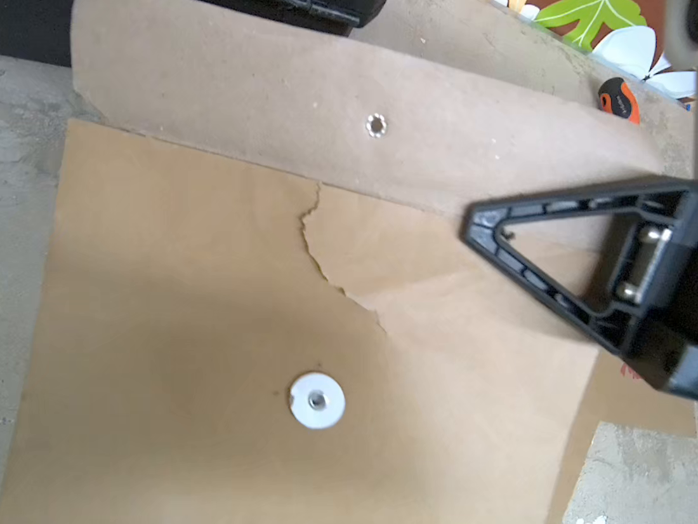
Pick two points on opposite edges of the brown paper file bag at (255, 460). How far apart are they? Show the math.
Actual size: about 22.5 cm
Endpoints: (19, 414), (545, 518)
Apparent size = sqrt((545 - 19)^2 + (518 - 414)^2) = 536 px
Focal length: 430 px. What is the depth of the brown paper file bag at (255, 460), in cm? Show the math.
Depth = focal length * actual size / apparent size = 430 * 22.5 / 536 = 18.1 cm
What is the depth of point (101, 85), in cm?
15.8
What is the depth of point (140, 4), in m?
0.151
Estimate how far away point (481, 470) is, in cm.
19.1
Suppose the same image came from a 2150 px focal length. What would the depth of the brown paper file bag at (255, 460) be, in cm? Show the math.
Depth = focal length * actual size / apparent size = 2150 * 22.5 / 536 = 90.3 cm
